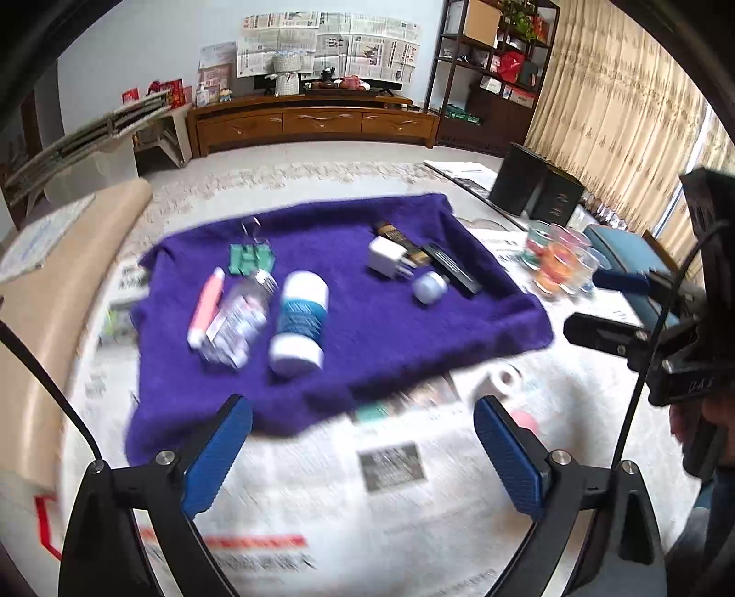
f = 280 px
For this photo, is the surface at (x=420, y=504) or the surface at (x=273, y=116) closer to the camera?
Answer:
surface at (x=420, y=504)
Is the surface at (x=441, y=458) less than 0.3 metres out from the lens? Reply YES or NO.
Answer:
YES
Between the surface at (x=495, y=446) and the newspaper @ (x=391, y=469), which is further from where the shot was taken? If something is missing from the image, reply 'None'.
Answer:
newspaper @ (x=391, y=469)
